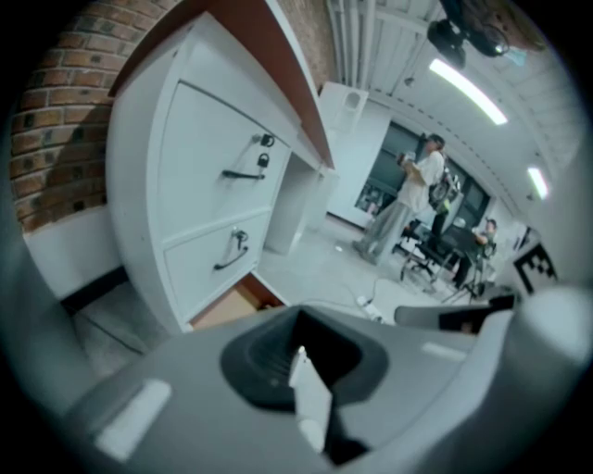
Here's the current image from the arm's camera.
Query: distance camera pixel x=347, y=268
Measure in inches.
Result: 47.3 inches.
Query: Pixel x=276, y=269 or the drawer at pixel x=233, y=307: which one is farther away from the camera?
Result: Pixel x=276, y=269.
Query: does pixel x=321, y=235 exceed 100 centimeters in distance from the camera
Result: Yes.
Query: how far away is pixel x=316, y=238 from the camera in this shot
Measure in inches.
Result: 61.5 inches.
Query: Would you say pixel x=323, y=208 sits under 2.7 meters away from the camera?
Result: Yes.
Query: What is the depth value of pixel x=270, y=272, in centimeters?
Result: 82.4 centimeters.
